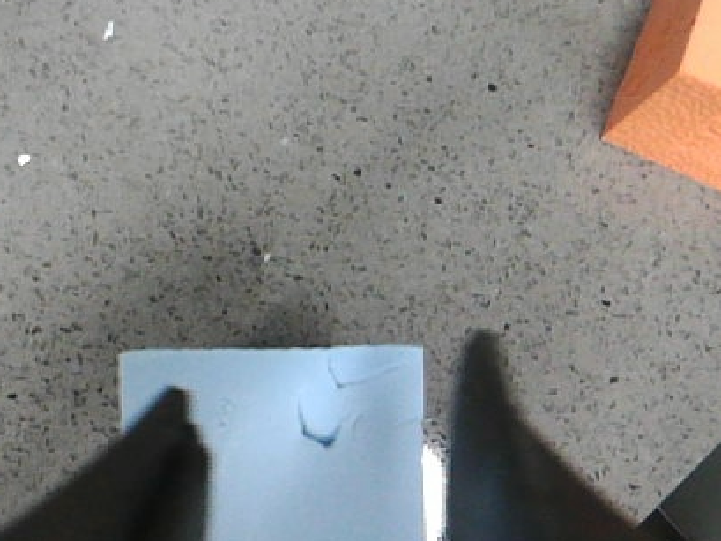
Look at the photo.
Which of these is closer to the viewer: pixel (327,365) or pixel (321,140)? Pixel (327,365)
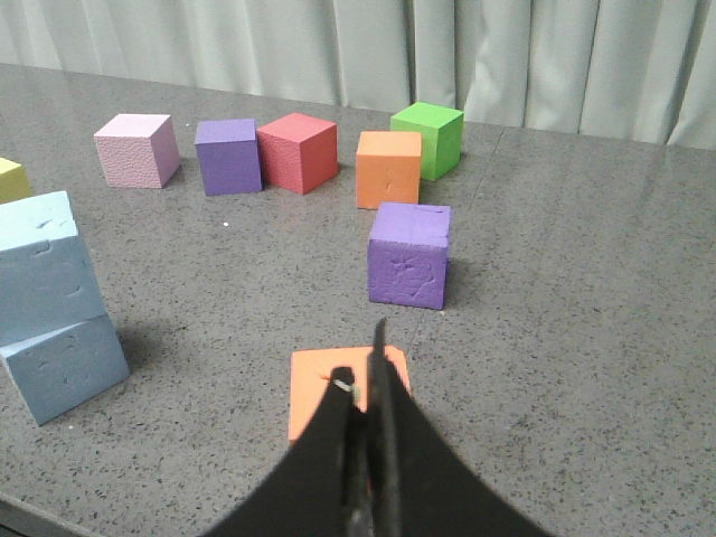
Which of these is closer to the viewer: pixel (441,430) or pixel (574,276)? Pixel (441,430)
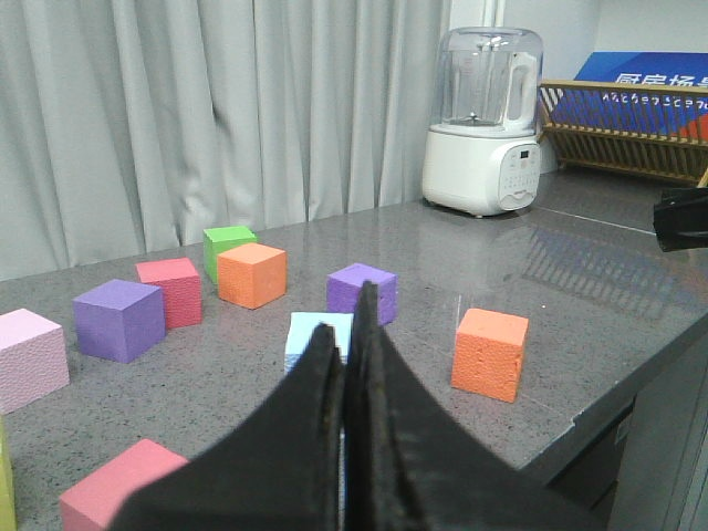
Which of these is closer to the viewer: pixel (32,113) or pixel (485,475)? Pixel (485,475)
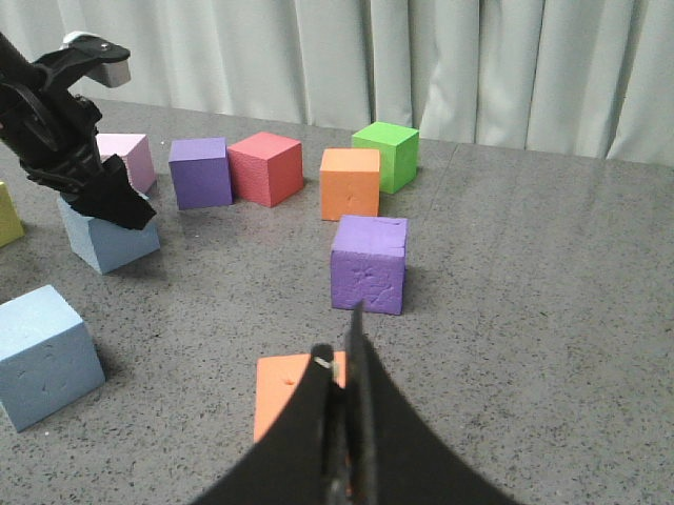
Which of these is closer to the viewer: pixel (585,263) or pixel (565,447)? Pixel (565,447)
